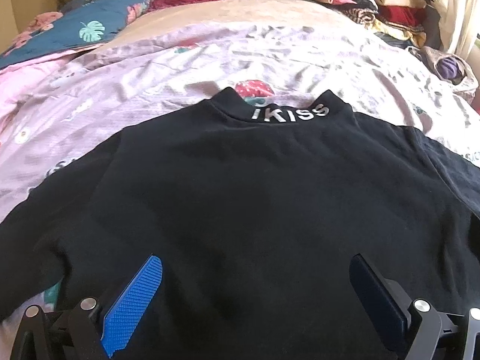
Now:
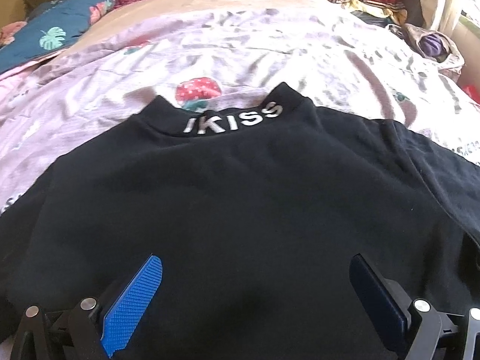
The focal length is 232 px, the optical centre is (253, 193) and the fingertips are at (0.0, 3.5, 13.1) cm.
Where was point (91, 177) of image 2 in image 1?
[167, 145]
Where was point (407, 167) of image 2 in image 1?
[426, 163]
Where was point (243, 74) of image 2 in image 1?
[290, 81]
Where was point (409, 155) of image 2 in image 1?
[427, 154]
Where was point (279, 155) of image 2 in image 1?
[329, 144]
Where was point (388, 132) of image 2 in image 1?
[410, 135]
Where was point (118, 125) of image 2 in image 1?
[189, 107]
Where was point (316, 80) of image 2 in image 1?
[351, 92]
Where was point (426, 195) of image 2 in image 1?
[441, 184]
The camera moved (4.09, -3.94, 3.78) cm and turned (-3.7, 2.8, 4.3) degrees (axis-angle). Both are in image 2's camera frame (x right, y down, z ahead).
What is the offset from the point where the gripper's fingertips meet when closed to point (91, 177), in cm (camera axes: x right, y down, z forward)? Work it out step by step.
In image 1: (167, 145)
Lens distortion: too large to triangulate
Estimated depth ≈ 16.2 cm
Right of the camera ≈ -13.8 cm
Down from the camera ≈ -1.3 cm
Offset = (right, down, depth) − fingertips = (-13.8, -1.3, 16.2) − (0.0, 3.5, 13.1) = (-13.8, -4.8, 3.1) cm
Is that point where the fingertips would close? no
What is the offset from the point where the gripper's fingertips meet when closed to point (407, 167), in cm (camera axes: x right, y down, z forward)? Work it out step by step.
In image 1: (426, 163)
Lens distortion: too large to triangulate
Estimated depth ≈ 17.6 cm
Right of the camera ≈ 14.0 cm
Down from the camera ≈ -2.4 cm
Offset = (right, down, depth) − fingertips = (14.0, -2.4, 17.6) − (0.0, 3.5, 13.1) = (14.0, -5.9, 4.5) cm
Is that point where the fingertips would close? no
